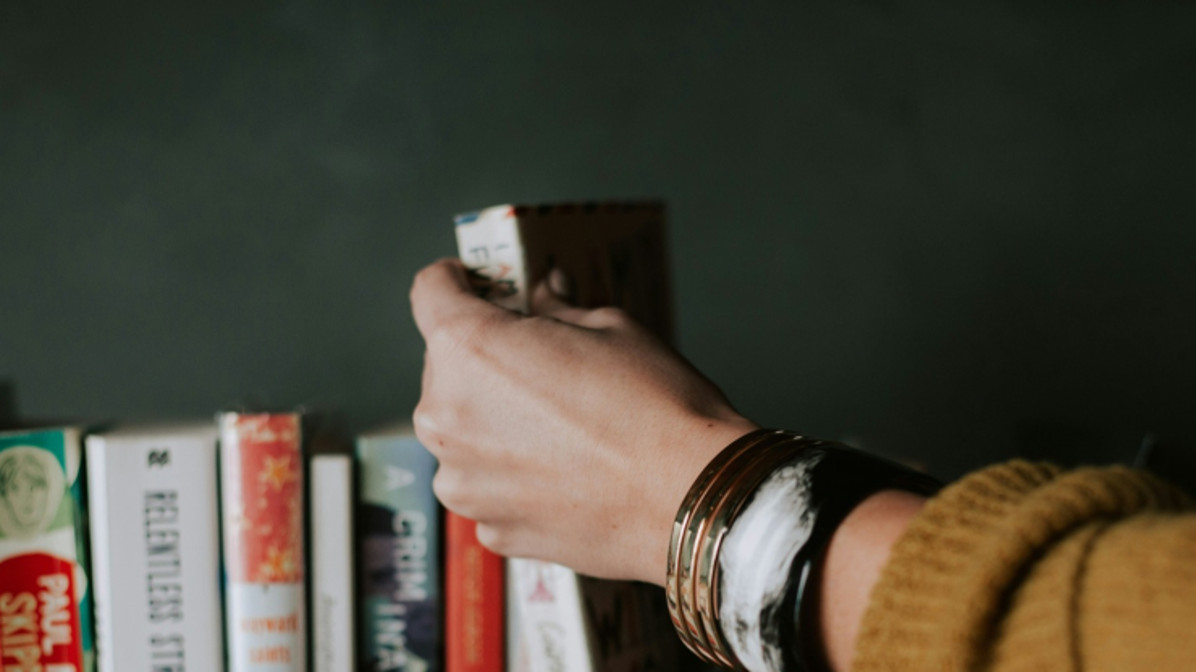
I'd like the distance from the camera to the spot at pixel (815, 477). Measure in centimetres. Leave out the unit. 37.1
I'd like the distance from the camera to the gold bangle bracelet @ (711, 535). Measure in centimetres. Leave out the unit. 38.1
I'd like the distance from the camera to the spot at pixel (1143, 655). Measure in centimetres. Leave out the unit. 29.7
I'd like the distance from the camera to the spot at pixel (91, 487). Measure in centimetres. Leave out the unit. 51.4
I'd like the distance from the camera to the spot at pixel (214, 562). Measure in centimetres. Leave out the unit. 51.5
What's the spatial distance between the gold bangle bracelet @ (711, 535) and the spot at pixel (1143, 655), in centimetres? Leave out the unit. 12.9
